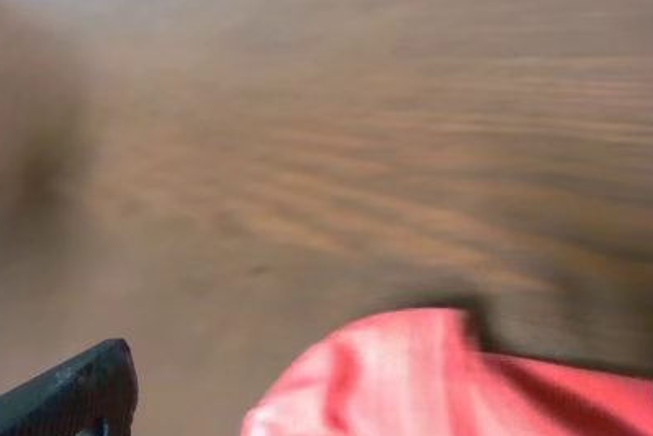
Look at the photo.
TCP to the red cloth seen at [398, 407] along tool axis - 8.3 centimetres
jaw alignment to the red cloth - 0.2 centimetres right / 9.6 centimetres down
